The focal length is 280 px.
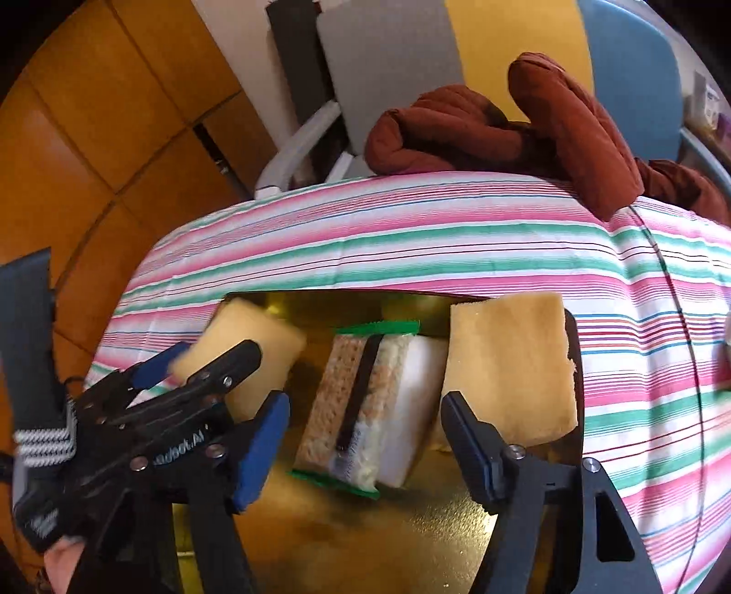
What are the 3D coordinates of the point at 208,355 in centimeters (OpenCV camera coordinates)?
(-11.6, 2.7, 18.6)

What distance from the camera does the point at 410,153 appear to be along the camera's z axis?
0.303m

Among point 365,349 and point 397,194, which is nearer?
point 365,349

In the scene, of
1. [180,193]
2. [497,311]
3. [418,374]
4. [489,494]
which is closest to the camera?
[489,494]

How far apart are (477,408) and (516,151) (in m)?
0.314

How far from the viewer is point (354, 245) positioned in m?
0.279

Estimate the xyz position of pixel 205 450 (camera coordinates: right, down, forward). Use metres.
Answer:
(-0.050, 0.041, 0.071)

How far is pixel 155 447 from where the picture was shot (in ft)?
0.236

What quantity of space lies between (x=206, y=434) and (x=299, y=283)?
0.667 feet

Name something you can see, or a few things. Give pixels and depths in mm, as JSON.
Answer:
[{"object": "cracker pack", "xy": [361, 402], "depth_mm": 154}, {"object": "gold tray", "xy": [411, 539], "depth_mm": 138}, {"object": "white block", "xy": [416, 402], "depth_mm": 157}]

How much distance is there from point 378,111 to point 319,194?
0.529 m

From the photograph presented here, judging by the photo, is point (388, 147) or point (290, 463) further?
point (388, 147)

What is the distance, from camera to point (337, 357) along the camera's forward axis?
0.178 m

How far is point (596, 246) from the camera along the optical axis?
192 mm

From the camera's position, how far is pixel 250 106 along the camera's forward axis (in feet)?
2.893

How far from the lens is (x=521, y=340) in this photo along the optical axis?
12.1cm

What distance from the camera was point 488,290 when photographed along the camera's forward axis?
207 mm

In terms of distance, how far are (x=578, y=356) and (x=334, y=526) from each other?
187 millimetres
